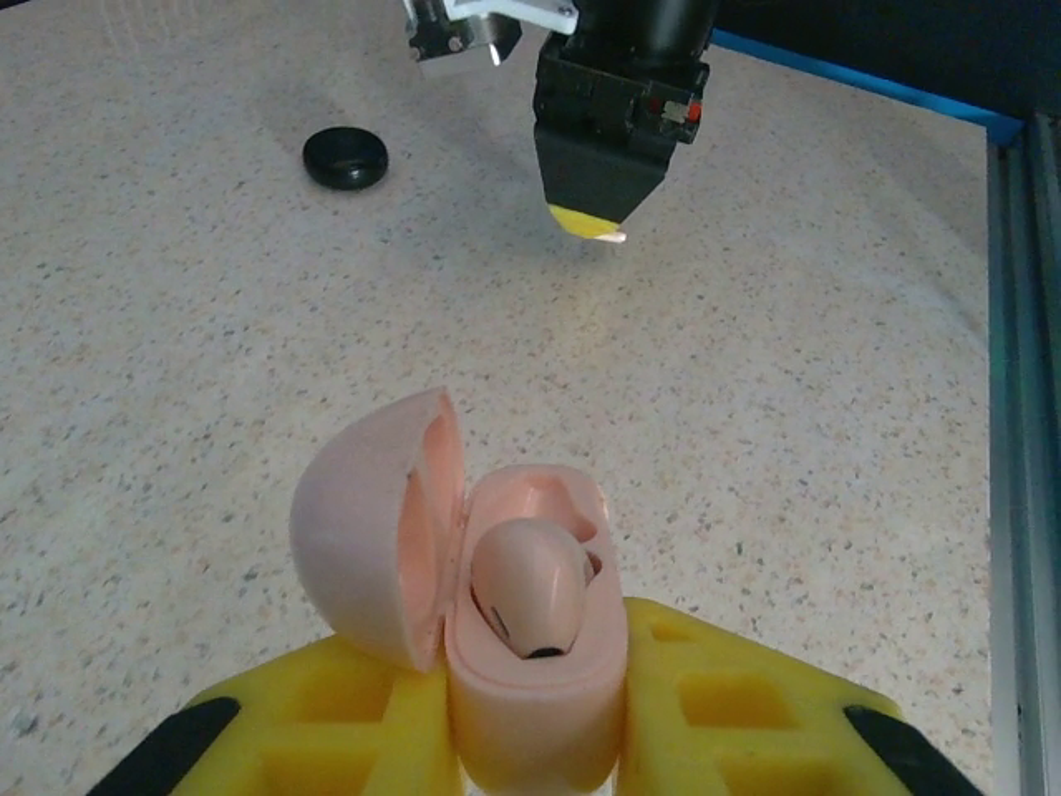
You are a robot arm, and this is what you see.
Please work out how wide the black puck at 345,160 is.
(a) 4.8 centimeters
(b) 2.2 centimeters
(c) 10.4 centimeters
a

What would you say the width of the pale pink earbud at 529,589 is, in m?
0.013 meters.

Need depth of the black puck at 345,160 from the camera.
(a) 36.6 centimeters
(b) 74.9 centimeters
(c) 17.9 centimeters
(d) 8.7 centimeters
a

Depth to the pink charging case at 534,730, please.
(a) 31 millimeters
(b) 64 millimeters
b

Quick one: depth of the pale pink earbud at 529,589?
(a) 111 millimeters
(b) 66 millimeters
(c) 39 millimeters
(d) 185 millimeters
b

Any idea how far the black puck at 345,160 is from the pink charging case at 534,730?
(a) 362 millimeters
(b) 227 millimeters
a

